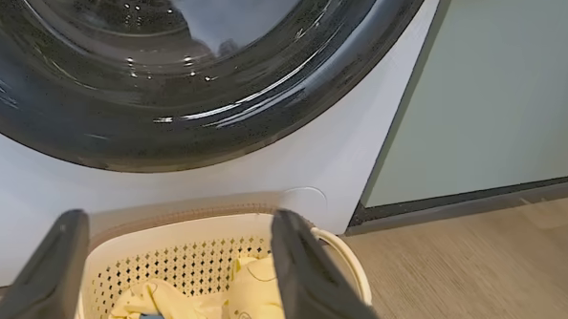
Operator: Estimate depth: the spot at pixel (46, 282). No need to be exact. Write numbers in words.
Robot: eight centimetres
Operator: depth from camera for the spot at pixel (476, 252)
No need to be exact. Write numbers in words.
Robot: eighty-five centimetres
Operator: For this image, is the camera closer to the spot at pixel (535, 16) or not, when compared with the spot at pixel (187, 167)? Answer yes or no.
Robot: no
Operator: Less than 21 centimetres from the camera: is that where the spot at pixel (241, 52) is? Answer yes or no.
Robot: no
Operator: What's the camera's distance to the spot at pixel (342, 109)? No need to be exact. Write numbers in words.
Robot: fifty-nine centimetres
